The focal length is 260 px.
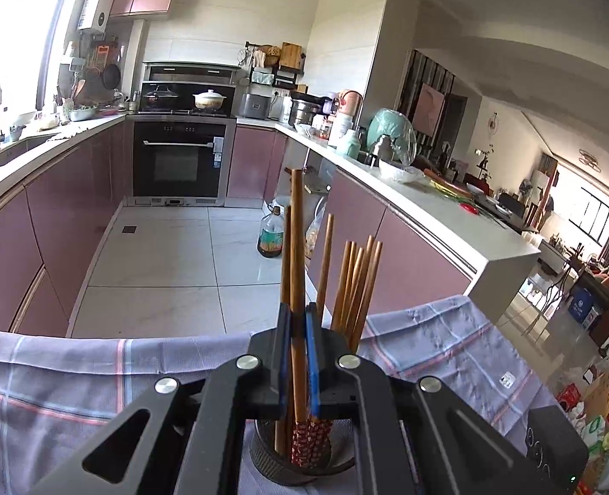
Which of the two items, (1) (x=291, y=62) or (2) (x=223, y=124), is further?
(1) (x=291, y=62)

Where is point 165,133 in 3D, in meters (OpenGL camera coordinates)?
(-1.082, 0.896, -1.720)

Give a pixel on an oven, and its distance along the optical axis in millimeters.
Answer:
(181, 160), 1899 millimeters

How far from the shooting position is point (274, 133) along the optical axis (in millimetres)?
2031

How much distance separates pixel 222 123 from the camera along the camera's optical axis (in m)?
1.847

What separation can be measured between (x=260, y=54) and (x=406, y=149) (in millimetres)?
1725

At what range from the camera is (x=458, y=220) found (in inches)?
29.97

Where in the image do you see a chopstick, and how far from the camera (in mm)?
(297, 246), 123 mm

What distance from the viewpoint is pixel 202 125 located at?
5.929 feet

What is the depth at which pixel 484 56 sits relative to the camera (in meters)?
2.011

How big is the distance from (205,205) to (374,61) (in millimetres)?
1775

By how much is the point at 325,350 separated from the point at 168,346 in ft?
0.854

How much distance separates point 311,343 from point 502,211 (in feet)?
7.434

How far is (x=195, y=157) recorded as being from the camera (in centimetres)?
192.9

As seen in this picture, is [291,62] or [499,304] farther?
[291,62]

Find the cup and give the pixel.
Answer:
(294, 460)

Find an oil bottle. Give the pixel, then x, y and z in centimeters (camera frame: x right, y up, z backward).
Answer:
(271, 235), at (-21.1, 7.8, -170.5)

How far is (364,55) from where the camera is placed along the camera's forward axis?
1.375 meters

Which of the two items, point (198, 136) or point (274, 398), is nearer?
point (274, 398)

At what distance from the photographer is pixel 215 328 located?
1179mm

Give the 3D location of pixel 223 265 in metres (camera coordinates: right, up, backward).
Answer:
(-0.502, -0.116, -1.594)
